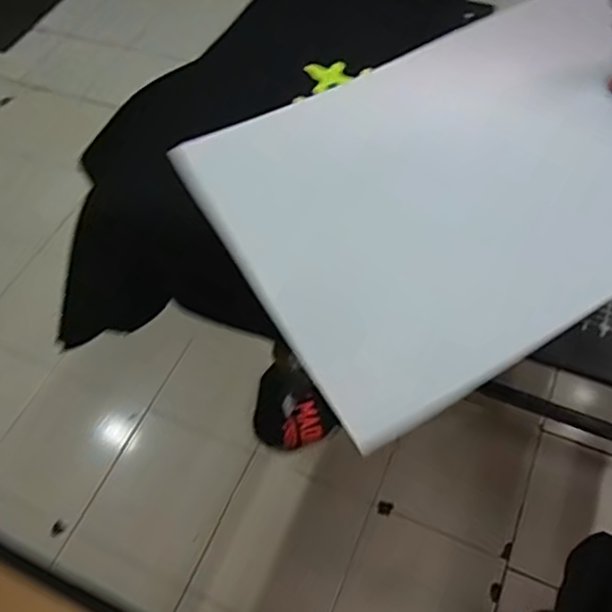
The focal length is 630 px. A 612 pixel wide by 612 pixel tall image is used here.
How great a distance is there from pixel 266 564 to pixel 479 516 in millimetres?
492

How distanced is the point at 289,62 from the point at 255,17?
9.8 cm

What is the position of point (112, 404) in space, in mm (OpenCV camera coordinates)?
(-573, 285, 1987)

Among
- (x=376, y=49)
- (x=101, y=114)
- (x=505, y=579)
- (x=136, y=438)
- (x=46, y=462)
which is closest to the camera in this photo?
(x=376, y=49)

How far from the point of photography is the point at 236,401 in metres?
1.694

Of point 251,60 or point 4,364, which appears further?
point 4,364

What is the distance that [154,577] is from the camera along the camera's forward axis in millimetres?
1496

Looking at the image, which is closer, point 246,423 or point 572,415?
point 572,415

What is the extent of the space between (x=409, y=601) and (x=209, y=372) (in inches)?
28.60

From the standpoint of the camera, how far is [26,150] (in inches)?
97.86

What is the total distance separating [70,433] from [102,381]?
17.1 cm

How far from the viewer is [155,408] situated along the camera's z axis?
5.594ft

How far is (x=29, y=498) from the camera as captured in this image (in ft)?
5.913

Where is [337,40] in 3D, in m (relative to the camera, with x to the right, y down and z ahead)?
(0.057, -0.485, 1.100)

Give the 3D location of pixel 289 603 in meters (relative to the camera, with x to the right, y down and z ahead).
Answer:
(-0.031, 0.638, 1.461)

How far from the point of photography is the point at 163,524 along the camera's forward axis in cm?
156.4

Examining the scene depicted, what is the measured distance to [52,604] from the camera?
51.2cm

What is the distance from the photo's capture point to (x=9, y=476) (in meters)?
1.816

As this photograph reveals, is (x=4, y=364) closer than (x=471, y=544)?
No

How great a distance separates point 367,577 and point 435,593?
151 millimetres

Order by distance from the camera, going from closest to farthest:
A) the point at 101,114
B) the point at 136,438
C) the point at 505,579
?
1. the point at 505,579
2. the point at 136,438
3. the point at 101,114

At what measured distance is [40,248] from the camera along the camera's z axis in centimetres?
217.0

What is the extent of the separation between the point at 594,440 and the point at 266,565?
0.807 metres
